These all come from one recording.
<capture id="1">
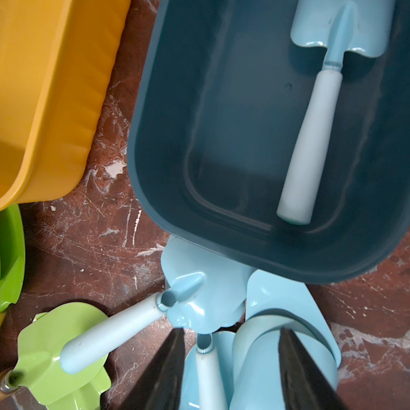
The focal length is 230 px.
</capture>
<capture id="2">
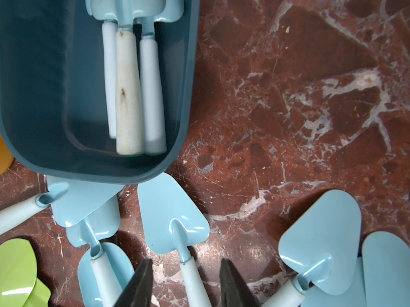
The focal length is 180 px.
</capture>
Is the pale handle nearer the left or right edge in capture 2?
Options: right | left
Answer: left
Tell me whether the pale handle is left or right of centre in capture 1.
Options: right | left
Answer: right
